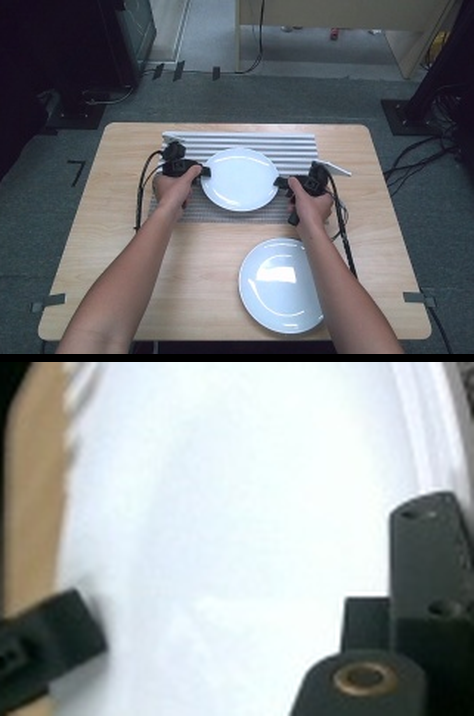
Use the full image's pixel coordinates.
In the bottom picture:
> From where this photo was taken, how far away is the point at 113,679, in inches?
9.9 in
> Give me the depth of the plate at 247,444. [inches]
7.9 in
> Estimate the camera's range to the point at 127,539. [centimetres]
25.4 cm
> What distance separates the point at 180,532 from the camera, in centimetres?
23.1 cm
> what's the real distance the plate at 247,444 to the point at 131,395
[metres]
0.058 m
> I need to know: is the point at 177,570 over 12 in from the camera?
no
